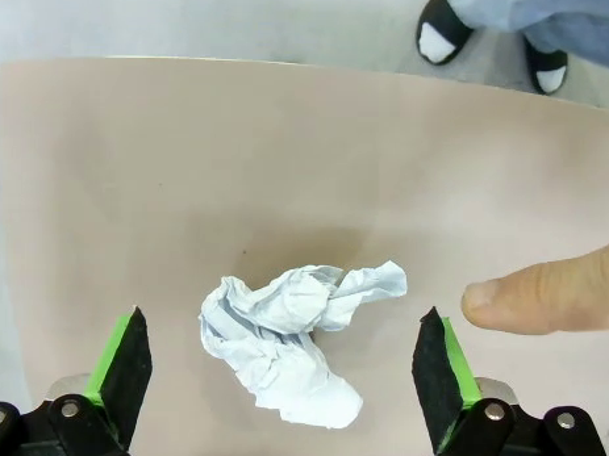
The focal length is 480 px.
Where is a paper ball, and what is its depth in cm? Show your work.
Location: (286, 344)
Edge pixels: (301, 267), (309, 425)
Span in pixels = √((309 − 301)² + (425 − 267)²) = 158 px
True span ≈ 5.4 cm
Depth = focal length × true span ÷ span in pixels = 480 × 5.4 ÷ 158 = 16.4 cm
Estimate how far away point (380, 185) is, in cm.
17.0
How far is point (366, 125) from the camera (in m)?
0.165
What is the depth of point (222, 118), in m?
0.167
